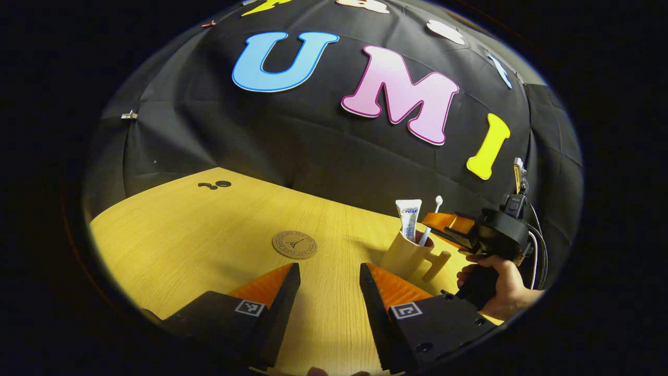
Weighing the spot at pixel <285, 220> against the spot at pixel <330, 218> for camera distance, the nearer is the spot at pixel <285, 220>.
Weighing the spot at pixel <364, 305> against the spot at pixel <269, 97> for camera distance, the nearer is the spot at pixel <364, 305>.
The spot at pixel <391, 121> sits 43.3 centimetres from the camera.
From the lens, the spot at pixel <389, 236> is about 44.4 centimetres away.
